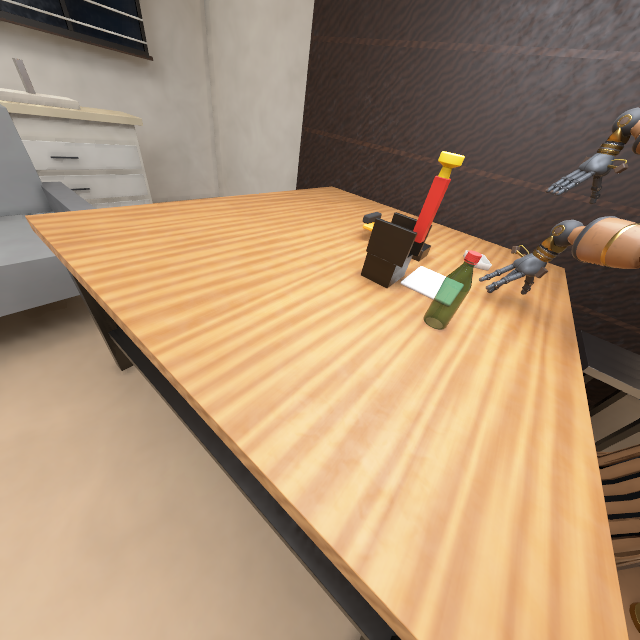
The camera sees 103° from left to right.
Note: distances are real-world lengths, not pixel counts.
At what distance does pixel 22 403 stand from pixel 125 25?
10.108 feet

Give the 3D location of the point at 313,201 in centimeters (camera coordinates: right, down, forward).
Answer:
(-4.1, -73.9, 155.7)

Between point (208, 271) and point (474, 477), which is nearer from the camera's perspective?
point (474, 477)

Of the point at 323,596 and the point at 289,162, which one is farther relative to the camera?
the point at 289,162

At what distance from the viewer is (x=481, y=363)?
2.079 ft

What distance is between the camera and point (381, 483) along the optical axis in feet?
1.245

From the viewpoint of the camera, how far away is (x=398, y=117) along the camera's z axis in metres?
1.607

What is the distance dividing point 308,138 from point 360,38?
65.4 cm

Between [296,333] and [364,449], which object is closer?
[364,449]

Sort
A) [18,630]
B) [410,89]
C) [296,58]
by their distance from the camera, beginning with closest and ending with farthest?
[18,630]
[410,89]
[296,58]

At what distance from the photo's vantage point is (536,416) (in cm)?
53.1

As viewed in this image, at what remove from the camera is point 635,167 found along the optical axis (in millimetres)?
1137

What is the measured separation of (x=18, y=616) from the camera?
670 millimetres

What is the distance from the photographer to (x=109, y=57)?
2264 mm

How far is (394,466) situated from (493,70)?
190.7 centimetres

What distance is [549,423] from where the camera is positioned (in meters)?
0.522

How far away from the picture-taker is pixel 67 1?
186.3cm

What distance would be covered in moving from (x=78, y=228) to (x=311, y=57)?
6.478ft

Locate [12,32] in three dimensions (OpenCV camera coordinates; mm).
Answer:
(-2278, -2130, 1851)

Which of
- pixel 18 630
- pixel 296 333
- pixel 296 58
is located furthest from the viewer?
pixel 296 58

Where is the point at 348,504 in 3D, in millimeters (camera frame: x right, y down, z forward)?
(40, 259, 351)

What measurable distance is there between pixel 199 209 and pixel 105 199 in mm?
1830

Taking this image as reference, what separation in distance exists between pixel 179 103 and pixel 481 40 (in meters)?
3.038
